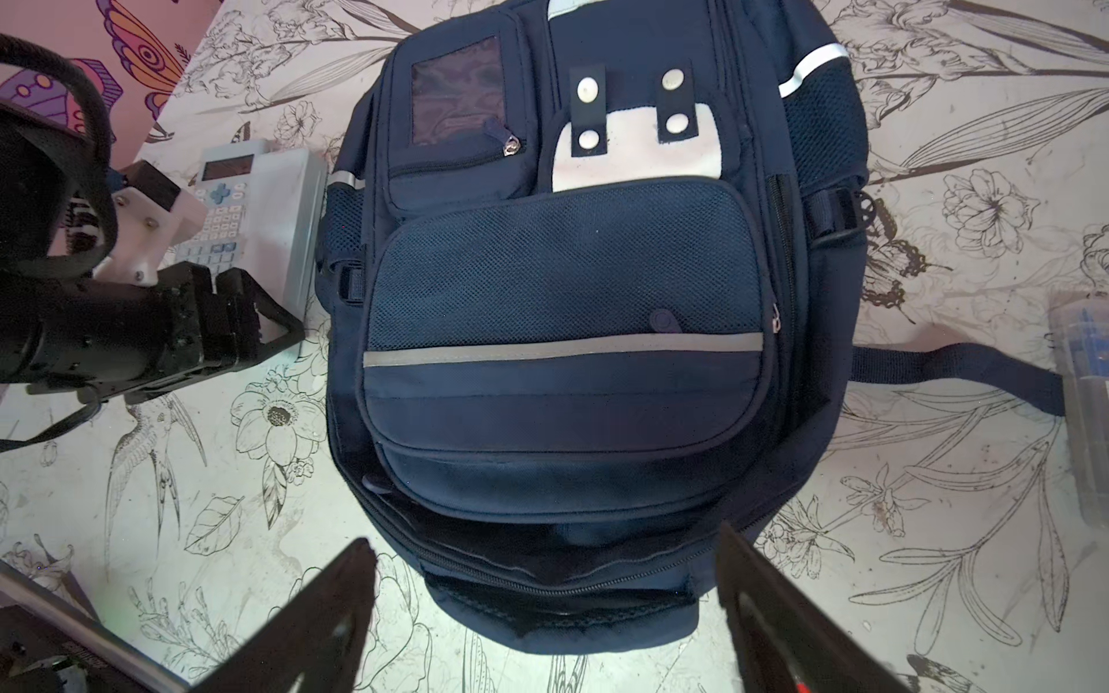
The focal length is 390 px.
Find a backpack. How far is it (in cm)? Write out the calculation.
Pixel: (591, 251)
Opposite edges: (335, 462), (867, 146)
Span in the image = √((867 − 335)² + (462 − 146)²) = 619 px
Real span ≈ 37.4 cm
Depth = focal length × real span / span in the image = 390 × 37.4 / 619 = 23.6 cm
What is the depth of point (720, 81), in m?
0.263
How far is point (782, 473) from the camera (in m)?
0.182
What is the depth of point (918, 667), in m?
0.216
